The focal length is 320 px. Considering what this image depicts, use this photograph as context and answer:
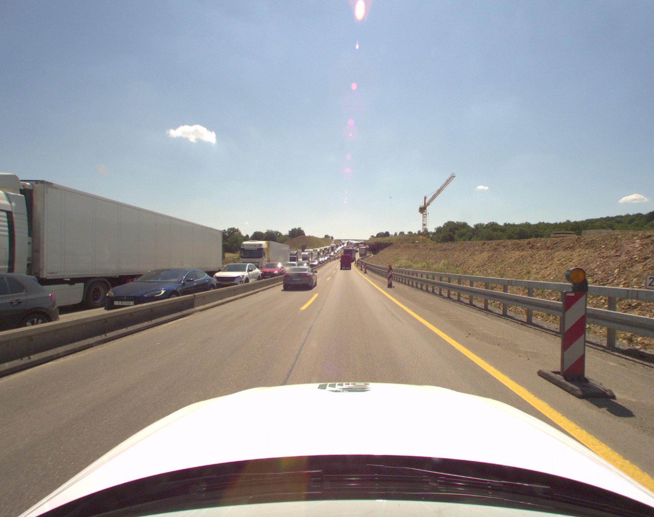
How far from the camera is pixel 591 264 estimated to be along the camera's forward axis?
15044mm

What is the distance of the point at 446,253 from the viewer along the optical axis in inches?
1553

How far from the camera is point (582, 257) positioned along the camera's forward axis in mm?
16280

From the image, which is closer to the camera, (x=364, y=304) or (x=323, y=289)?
(x=364, y=304)

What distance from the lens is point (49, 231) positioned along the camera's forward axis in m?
9.71

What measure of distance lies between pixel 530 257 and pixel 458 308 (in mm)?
14037

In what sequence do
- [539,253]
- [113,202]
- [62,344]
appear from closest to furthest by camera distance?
[62,344] < [113,202] < [539,253]

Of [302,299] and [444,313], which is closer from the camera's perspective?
[444,313]

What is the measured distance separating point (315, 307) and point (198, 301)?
3904mm

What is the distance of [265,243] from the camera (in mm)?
34522

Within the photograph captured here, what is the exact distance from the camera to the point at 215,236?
71.4 ft

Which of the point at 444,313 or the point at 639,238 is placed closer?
the point at 444,313

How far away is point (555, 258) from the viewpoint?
59.8 ft

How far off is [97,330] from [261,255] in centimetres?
2806

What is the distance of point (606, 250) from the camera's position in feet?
50.0

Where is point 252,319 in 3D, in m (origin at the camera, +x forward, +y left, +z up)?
(8.96, 2.07, -1.72)

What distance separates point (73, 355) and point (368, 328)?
5645mm

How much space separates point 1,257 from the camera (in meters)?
8.44

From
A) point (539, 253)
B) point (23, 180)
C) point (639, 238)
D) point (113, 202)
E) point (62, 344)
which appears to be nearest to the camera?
point (62, 344)

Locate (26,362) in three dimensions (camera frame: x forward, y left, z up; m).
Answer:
(4.82, 4.42, -1.53)

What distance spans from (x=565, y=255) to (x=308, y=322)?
56.2ft

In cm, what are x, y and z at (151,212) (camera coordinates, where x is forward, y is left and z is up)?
(1463, 789, 201)

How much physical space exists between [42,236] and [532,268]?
76.2 ft
